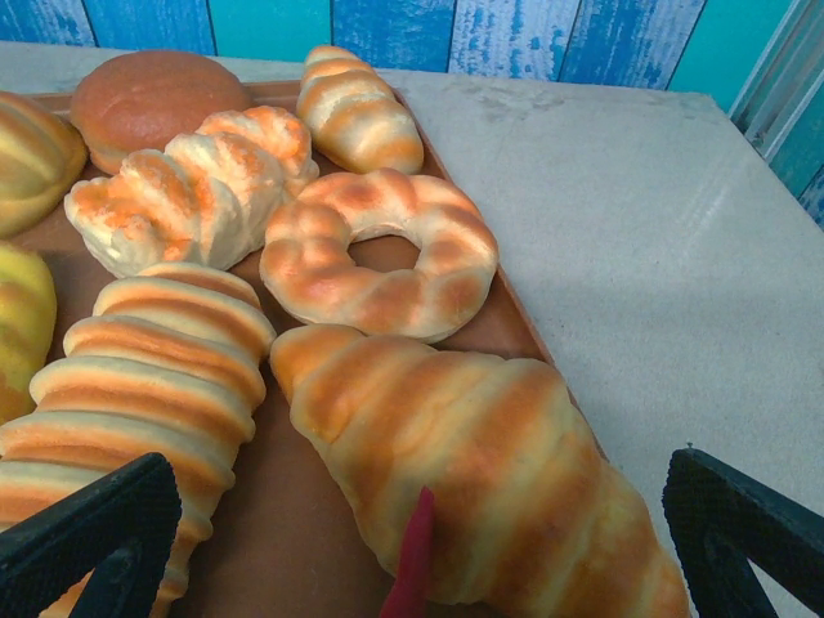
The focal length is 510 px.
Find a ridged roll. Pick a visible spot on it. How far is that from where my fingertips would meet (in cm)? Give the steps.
Where the fingertips would meet: at (419, 478), depth ~ 9.6 cm
Ridged roll: at (147, 386), depth ~ 14.8 cm
Ahead = object depth - fingertip depth = 14.8 - 9.6 = 5.2 cm
Right of the fingertips ~ -8.0 cm
Down from the fingertips ~ -0.9 cm
Distance = sqrt(ahead**2 + right**2 + down**2) = sqrt(5.2**2 + (-8.0)**2 + (-0.9)**2) = 9.6 cm
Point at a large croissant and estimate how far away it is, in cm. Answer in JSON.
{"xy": [489, 470], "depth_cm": 13.1}
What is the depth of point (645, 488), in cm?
18.5
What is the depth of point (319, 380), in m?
0.163
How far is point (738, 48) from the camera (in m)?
0.404
